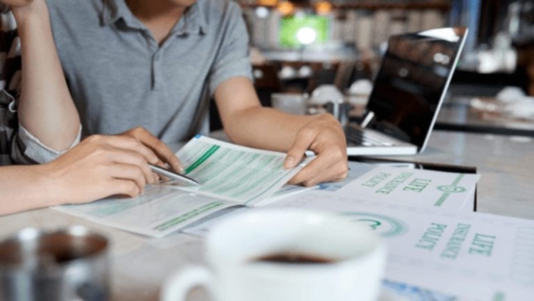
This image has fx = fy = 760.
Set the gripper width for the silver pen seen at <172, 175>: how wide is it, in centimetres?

Roughly 0.9 cm.

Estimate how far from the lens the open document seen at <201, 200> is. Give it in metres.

It's about 0.862 m away.

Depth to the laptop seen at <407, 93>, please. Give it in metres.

Roughly 1.278 m from the viewpoint.

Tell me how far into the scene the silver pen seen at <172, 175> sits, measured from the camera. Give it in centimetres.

90.4 cm.

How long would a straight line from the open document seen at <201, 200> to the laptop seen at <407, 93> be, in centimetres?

The distance is about 54.2 cm.

